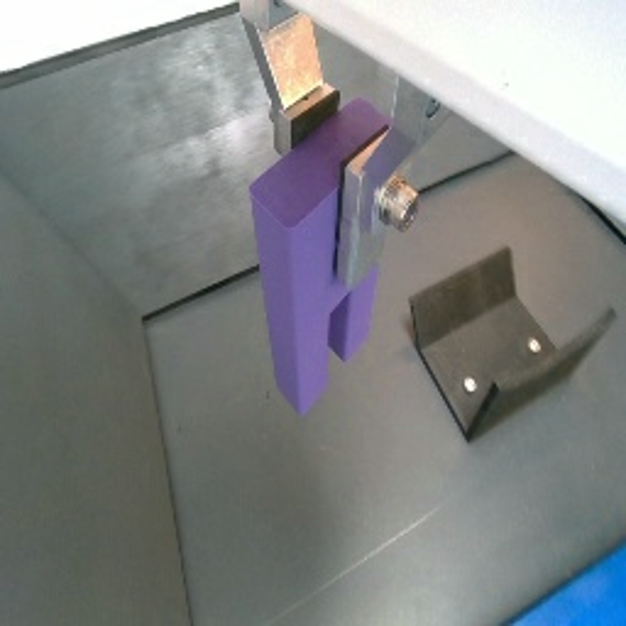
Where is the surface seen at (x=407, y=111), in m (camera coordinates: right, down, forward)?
(0.028, -0.042, 0.105)

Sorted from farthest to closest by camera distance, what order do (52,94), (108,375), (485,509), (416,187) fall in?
1. (416,187)
2. (52,94)
3. (108,375)
4. (485,509)

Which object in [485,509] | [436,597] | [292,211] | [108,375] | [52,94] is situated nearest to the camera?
[292,211]

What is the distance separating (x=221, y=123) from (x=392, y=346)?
0.25 metres

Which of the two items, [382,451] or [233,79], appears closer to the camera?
[382,451]

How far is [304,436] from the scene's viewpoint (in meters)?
0.34

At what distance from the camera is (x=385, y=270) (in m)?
0.43

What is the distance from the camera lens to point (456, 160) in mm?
488

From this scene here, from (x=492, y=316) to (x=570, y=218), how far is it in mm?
170

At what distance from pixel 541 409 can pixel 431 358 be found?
0.336ft

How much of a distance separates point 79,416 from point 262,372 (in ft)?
0.52

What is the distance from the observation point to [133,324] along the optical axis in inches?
15.30

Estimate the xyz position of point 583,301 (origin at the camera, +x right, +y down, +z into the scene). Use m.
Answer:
(0.292, -0.011, 0.399)

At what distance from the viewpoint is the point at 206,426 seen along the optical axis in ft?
1.16

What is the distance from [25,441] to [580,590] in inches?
14.50

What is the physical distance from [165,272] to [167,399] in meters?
0.10

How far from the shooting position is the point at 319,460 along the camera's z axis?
334 millimetres

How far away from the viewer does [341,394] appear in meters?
0.36

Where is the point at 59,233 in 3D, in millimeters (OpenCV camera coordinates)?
(-245, -61, 378)

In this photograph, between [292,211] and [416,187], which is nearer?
[292,211]

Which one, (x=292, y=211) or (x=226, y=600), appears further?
(x=226, y=600)

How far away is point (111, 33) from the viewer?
390 mm

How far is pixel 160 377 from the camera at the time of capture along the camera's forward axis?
0.38 metres
